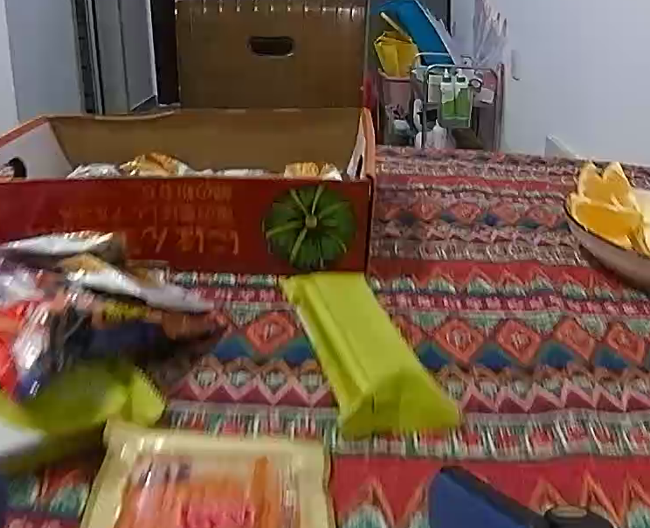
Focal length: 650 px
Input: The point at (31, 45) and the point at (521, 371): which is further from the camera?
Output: The point at (31, 45) sits farther back.
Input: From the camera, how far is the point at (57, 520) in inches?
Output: It's 9.0 inches away.
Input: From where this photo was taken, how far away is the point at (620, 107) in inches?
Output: The depth is 45.1 inches.
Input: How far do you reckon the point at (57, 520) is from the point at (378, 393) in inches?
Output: Looks like 5.8 inches.
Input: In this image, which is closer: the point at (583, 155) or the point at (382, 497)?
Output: Looks like the point at (382, 497).
